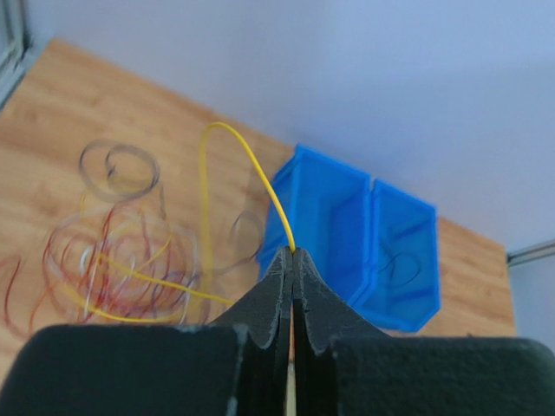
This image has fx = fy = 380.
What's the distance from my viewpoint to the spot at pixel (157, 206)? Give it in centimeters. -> 58.7
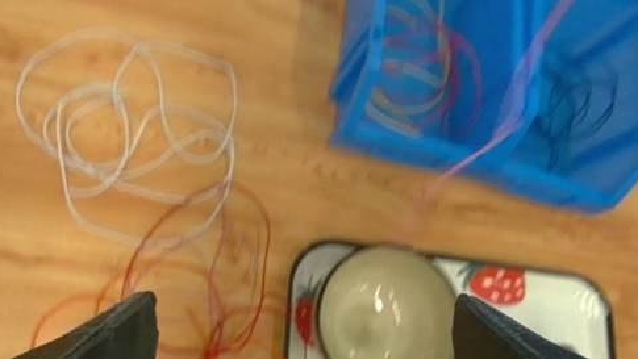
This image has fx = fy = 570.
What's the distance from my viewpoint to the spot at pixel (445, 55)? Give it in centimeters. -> 64.8
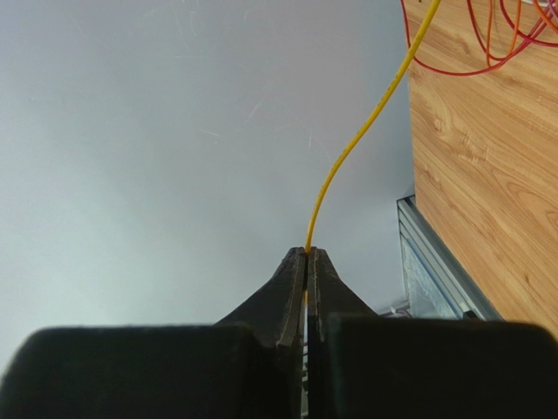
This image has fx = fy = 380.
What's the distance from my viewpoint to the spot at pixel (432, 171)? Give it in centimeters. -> 42.6
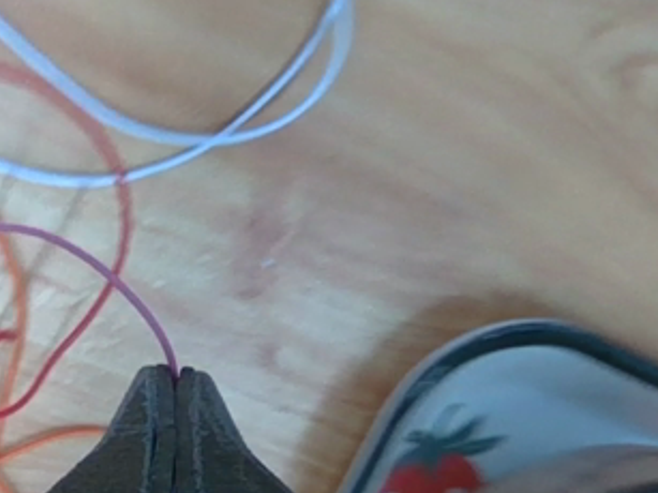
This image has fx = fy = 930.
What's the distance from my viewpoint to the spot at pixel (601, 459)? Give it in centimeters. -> 24.2
